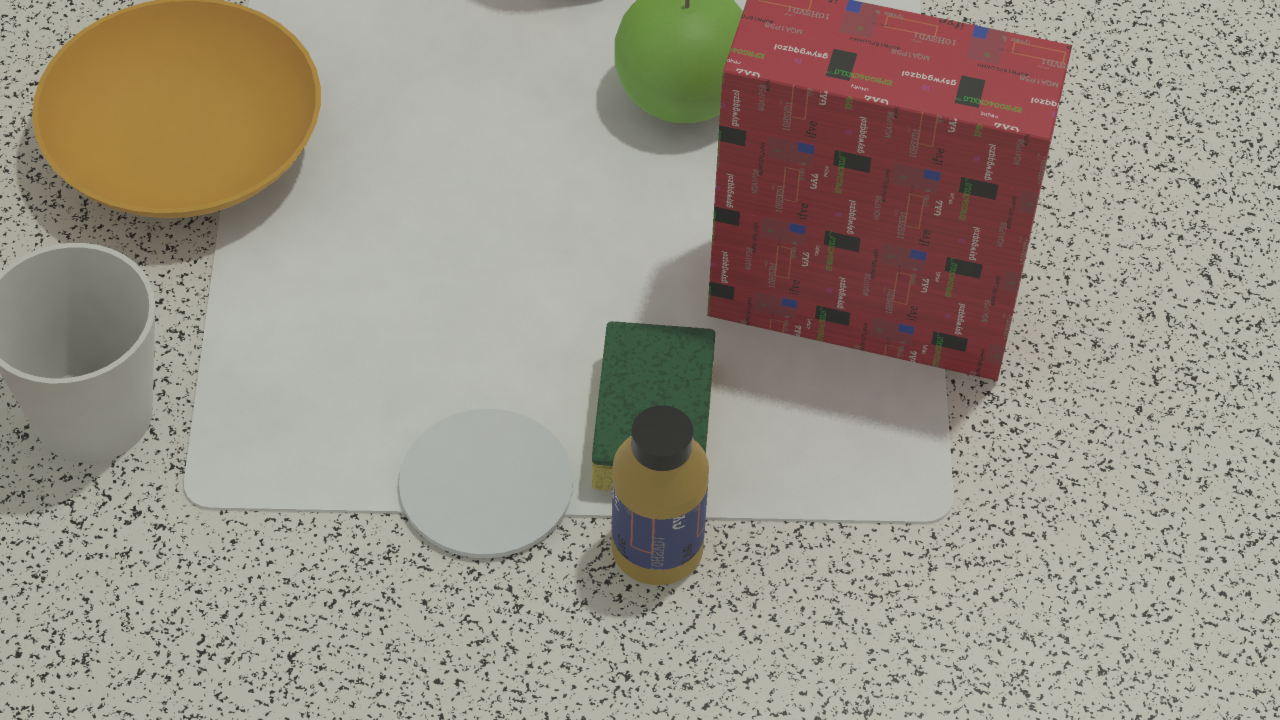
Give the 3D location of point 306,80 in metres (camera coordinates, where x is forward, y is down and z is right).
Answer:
(1.511, -0.160, -0.191)

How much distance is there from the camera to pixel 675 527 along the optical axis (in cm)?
130.9

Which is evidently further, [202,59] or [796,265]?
[202,59]

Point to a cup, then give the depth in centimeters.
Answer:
[75,335], 140.5 centimeters

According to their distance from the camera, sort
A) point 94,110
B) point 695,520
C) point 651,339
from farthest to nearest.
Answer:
point 94,110
point 651,339
point 695,520

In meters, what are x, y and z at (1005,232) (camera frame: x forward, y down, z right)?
(1.331, -0.064, 0.184)

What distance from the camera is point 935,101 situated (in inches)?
50.47

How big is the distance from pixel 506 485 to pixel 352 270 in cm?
17.0

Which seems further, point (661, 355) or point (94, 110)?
point (94, 110)

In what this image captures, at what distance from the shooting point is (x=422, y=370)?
142.9 centimetres

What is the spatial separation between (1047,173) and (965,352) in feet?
0.518

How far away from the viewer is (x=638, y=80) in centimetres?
149.3

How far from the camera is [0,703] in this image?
4.292ft

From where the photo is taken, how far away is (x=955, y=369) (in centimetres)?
143.2

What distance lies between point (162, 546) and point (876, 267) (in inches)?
15.64

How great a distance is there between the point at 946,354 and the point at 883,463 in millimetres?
73

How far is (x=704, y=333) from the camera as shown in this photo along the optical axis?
55.45 inches

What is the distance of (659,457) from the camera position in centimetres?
127.3

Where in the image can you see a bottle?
(659, 498)
